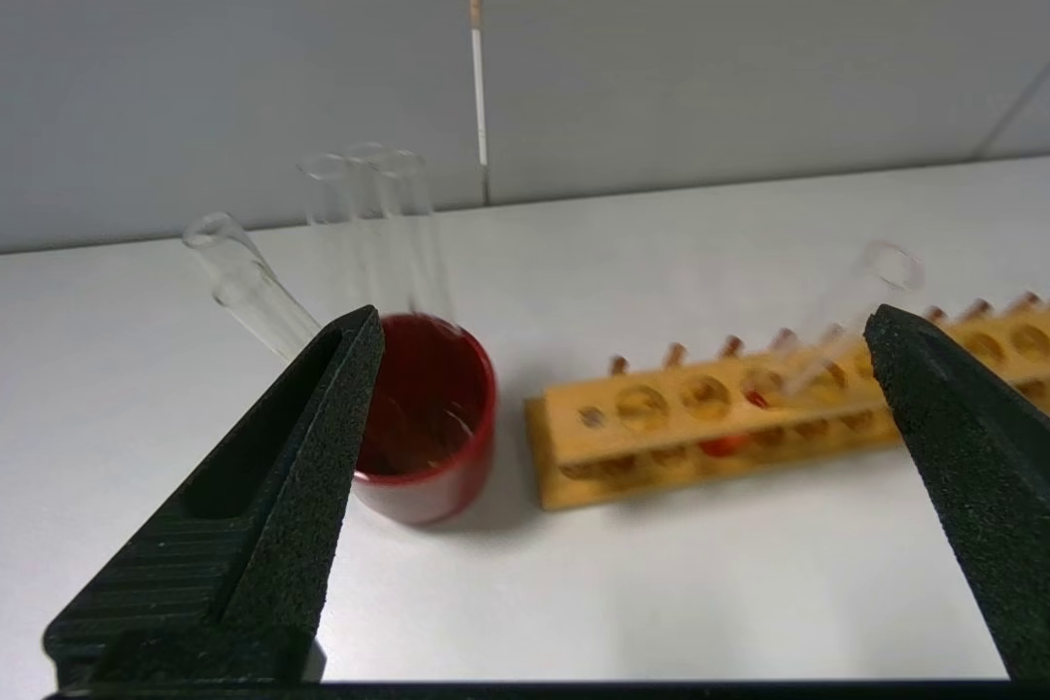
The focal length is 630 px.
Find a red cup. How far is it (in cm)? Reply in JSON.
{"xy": [434, 482], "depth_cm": 26.3}
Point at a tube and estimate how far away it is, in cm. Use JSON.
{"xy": [248, 290], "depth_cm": 19.4}
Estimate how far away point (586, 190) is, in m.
0.45
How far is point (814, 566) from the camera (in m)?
0.34
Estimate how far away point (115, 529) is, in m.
0.32
